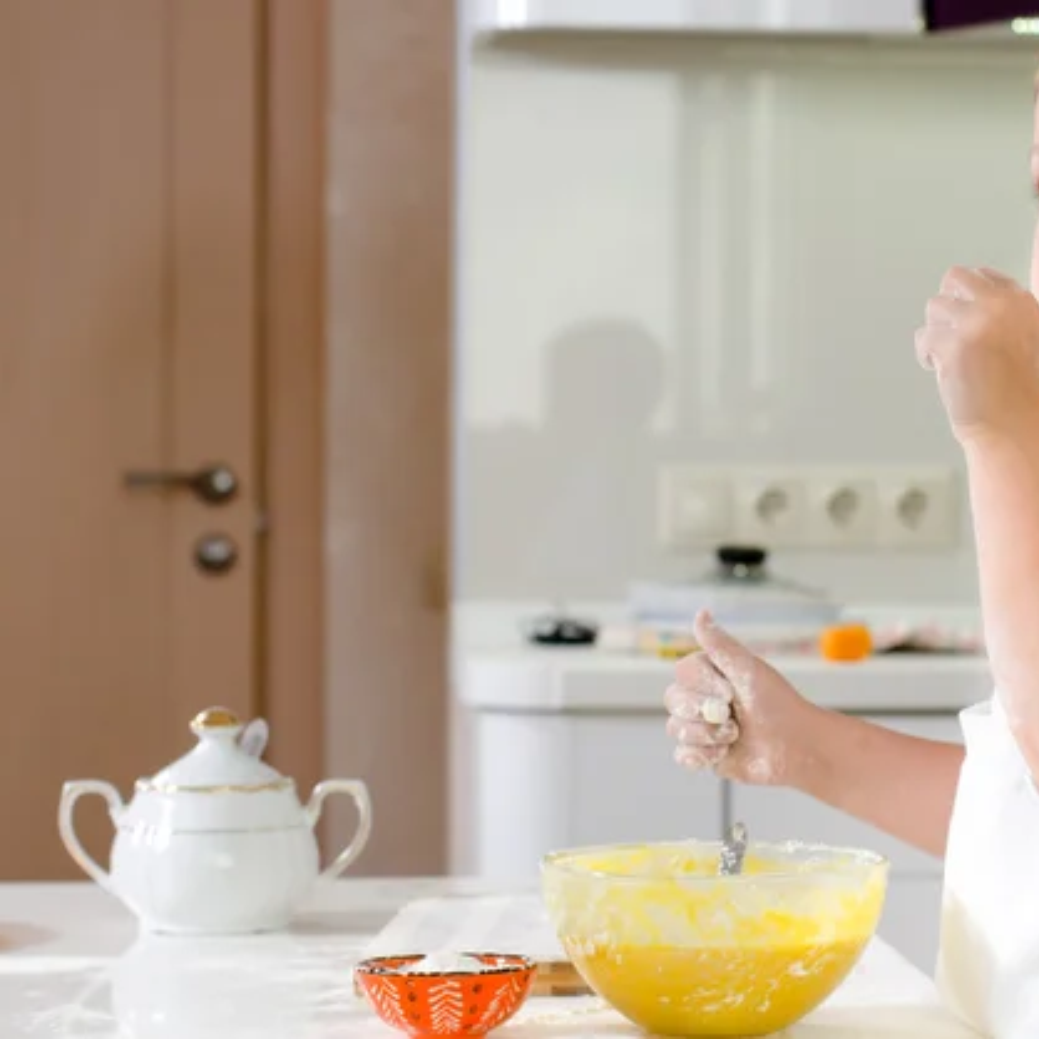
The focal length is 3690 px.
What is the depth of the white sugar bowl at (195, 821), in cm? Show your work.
Edges: (58, 819), (372, 819)
True span ≈ 18.7 cm
Span in the image = 372 − 58 = 314 px
Depth = focal length × true span / span in the image = 3690 × 18.7 / 314 = 219.8 cm
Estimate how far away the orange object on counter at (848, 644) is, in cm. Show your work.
Edges: (818, 642), (873, 642)
True span ≈ 4.5 cm
Span in the image = 873 − 818 = 55 px
Depth = focal length × true span / span in the image = 3690 × 4.5 / 55 = 301.9 cm
